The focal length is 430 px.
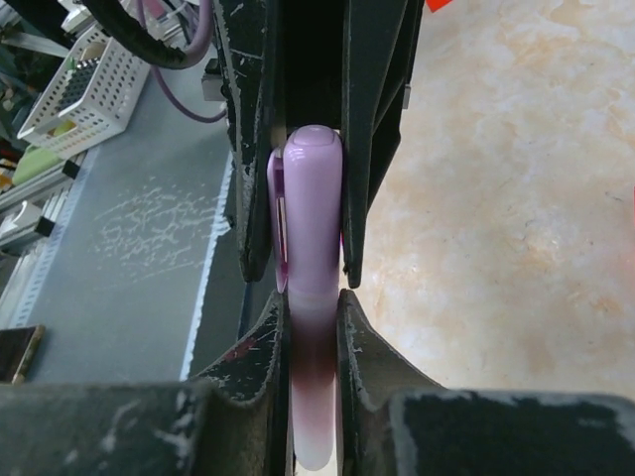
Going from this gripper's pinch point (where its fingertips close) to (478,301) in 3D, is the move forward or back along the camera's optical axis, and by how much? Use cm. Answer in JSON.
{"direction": "forward", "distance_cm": 13.2}

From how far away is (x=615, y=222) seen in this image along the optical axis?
0.256 metres

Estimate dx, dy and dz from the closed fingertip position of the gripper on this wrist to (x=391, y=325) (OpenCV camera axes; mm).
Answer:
(53, 42, 159)

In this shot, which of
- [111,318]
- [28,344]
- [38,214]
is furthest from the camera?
[38,214]

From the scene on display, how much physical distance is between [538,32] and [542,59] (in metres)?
0.034

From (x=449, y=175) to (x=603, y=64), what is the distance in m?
0.137

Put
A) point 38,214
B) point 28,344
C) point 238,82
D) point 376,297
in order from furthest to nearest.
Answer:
point 38,214 → point 28,344 → point 376,297 → point 238,82

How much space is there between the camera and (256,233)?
10.8 cm

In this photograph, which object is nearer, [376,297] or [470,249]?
[470,249]

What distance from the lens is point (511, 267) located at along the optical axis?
27.9 cm

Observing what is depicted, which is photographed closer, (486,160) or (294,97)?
(294,97)

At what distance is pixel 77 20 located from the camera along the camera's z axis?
1.209m

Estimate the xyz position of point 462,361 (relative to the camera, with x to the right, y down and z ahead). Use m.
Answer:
(0.092, 0.078, 0.268)

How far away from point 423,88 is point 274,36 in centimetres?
32.9

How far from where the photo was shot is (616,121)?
286 millimetres

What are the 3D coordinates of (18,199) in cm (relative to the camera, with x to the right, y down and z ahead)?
(-57.3, -7.3, 83.3)

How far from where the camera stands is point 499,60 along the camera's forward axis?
1.213 ft

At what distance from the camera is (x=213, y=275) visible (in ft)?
1.421

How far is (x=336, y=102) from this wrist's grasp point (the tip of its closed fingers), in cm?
7.3

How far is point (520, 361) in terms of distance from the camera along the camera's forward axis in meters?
0.250

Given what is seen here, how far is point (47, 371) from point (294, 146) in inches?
22.01

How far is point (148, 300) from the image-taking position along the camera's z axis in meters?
0.475

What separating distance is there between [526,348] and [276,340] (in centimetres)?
20.9

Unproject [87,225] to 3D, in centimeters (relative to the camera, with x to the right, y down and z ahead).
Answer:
(-34.2, -1.8, 64.7)

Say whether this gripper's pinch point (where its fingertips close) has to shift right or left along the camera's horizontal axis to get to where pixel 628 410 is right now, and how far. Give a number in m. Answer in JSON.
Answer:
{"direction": "right", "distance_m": 0.025}

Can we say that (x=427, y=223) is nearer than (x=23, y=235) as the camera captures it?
Yes

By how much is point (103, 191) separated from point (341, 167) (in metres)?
0.664
